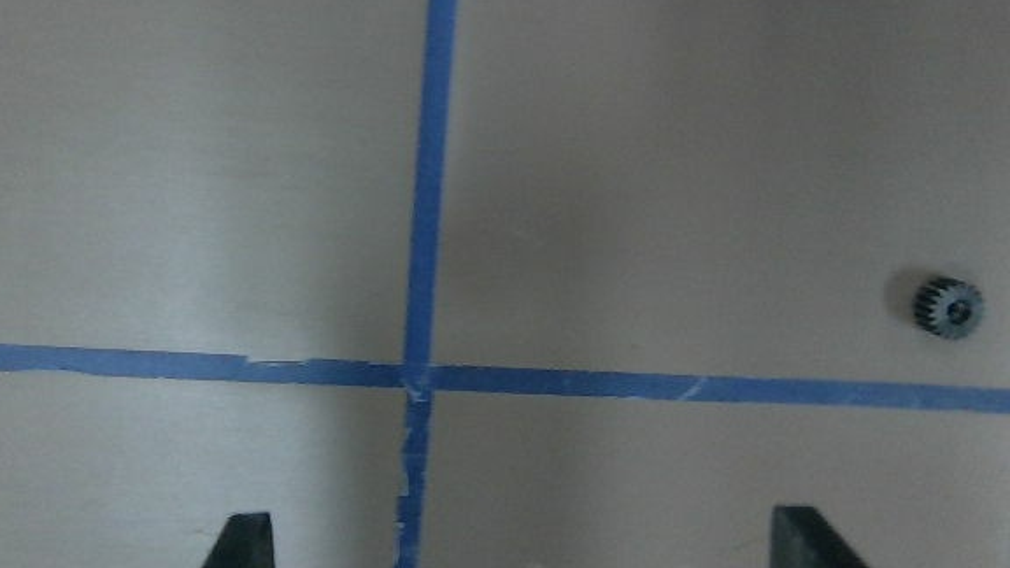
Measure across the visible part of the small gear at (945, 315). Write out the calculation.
Actual size ≈ 2.2 cm
Edge pixels: (939, 336), (957, 281)
Apparent size = √((957 − 939)² + (336 − 281)²) = 58 px
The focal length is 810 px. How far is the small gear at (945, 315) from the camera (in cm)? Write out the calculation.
Distance = focal length × actual size / apparent size = 810 × 2.2 / 58 = 30.7 cm
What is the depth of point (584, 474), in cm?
31.2
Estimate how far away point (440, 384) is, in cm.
30.5
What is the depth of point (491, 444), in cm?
30.9
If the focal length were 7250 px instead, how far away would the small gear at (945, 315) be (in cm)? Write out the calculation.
Distance = focal length × actual size / apparent size = 7250 × 2.2 / 58 = 275.0 cm
